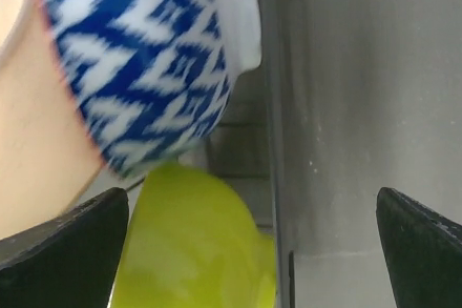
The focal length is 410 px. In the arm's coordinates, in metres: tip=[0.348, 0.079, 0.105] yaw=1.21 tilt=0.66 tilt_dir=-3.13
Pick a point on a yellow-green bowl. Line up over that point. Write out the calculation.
Yellow-green bowl: pixel (194, 296)
Going straight down, the gripper lands at: (298, 135)
Error right in the image ≈ -0.018 m
Error up in the image ≈ -0.037 m
Image right, in the arm's axes = (cos(yaw), sin(yaw)) = (cos(1.21), sin(1.21)) = (0.353, 0.936)
Image up, in the arm's axes = (-sin(yaw), cos(yaw)) = (-0.936, 0.353)
Move = error right * image right + error up * image up = -0.018 * (0.353, 0.936) + (-0.037) * (-0.936, 0.353) = (0.028, -0.030) m
Goal = tip + move = (0.348, 0.079) + (0.028, -0.030) = (0.376, 0.049) m
Length of the move = sqrt(0.028^2 + (-0.030)^2) = 0.041 m
Lined up before the move (within 0.02 m)? 0.041 >= 0.02, so no
